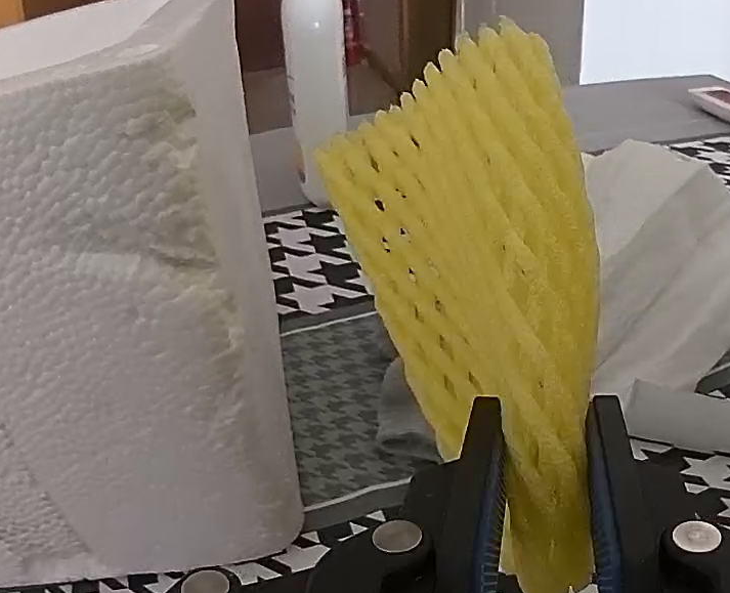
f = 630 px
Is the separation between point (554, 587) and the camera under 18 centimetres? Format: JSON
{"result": true}
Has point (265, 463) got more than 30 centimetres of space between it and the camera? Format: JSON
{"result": false}
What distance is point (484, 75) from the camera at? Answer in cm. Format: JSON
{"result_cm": 11.7}
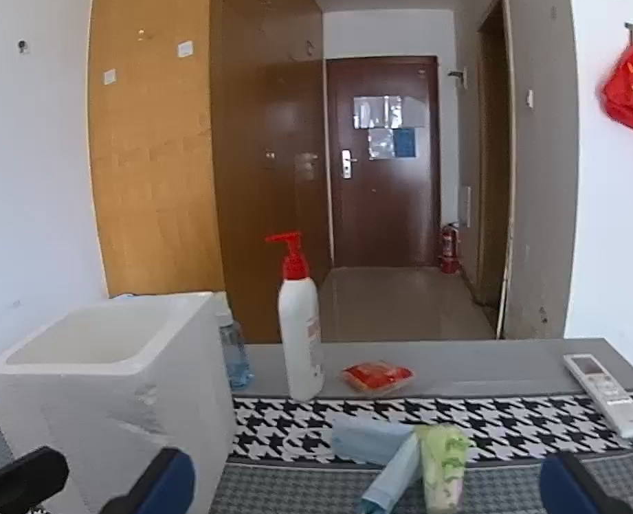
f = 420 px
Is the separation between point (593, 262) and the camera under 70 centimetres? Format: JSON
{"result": false}
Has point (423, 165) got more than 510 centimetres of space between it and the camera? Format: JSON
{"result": false}
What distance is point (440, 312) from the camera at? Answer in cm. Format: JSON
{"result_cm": 278.3}
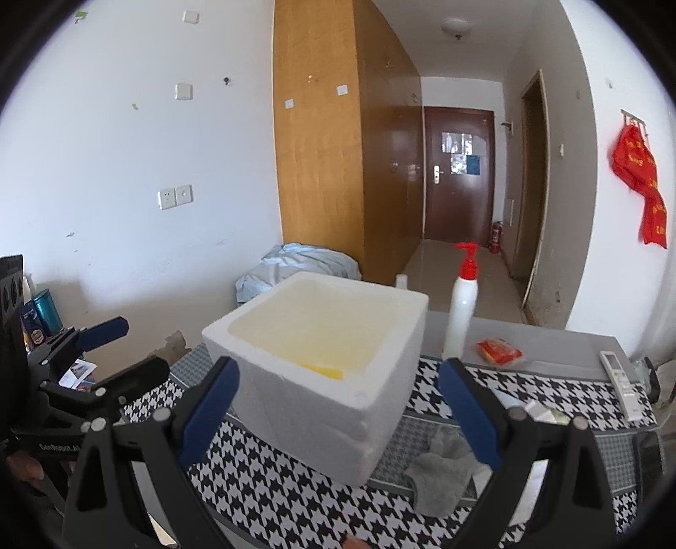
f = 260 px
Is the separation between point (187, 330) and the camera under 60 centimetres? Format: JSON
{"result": false}
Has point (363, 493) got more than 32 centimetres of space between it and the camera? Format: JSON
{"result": false}
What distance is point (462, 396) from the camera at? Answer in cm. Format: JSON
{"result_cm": 8.3}
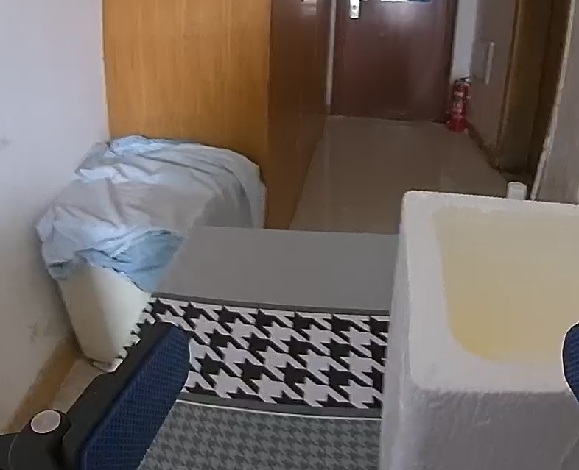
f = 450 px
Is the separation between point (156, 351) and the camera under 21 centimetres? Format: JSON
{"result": true}
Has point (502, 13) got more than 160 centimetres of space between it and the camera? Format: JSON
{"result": true}
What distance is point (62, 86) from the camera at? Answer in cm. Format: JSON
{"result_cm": 117.7}
